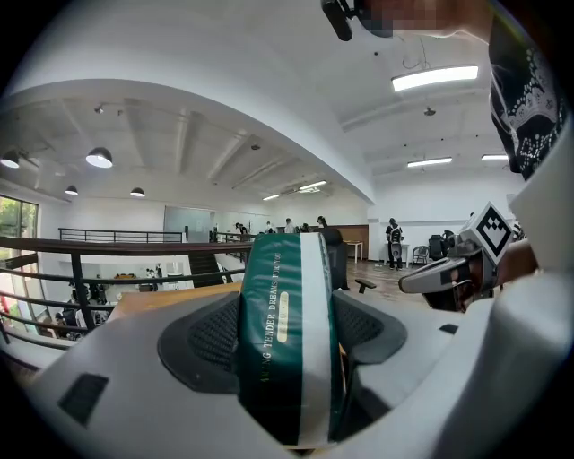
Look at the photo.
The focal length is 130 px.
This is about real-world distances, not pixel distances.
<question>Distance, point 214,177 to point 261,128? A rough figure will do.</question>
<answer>5.2 m</answer>
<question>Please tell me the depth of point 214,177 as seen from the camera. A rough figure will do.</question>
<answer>5.3 m</answer>
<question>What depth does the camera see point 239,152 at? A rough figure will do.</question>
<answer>3.8 m</answer>
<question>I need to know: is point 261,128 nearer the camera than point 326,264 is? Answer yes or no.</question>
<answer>no</answer>
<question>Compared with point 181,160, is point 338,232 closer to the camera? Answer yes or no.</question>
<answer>yes</answer>
